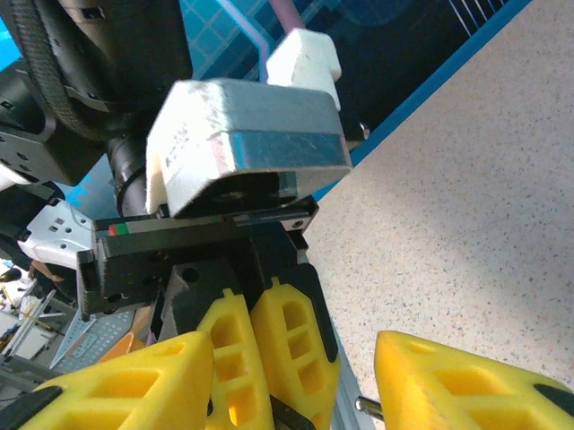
Let me know whether the point at (369, 186) is farther from the camera than 50 in. Reply YES or NO.
NO.
Let me know whether the point at (450, 320) is farther from the camera than 6.3 in. Reply YES or NO.
YES.
Let me know whether the point at (21, 345) is farther from the camera than 250 in. Reply YES or NO.
NO.
Let me know whether the point at (301, 206) is farther from the camera than 10 in. Reply YES or NO.
NO.
Let me know whether the point at (164, 268) is farther from the camera than 11 in. Reply YES or NO.
NO.
Let me know whether the point at (175, 195) is farther from the camera than 6.5 in. Reply YES or NO.
NO.
Guess how far the point at (316, 287) is from the lens. (Unit: inches)
5.5
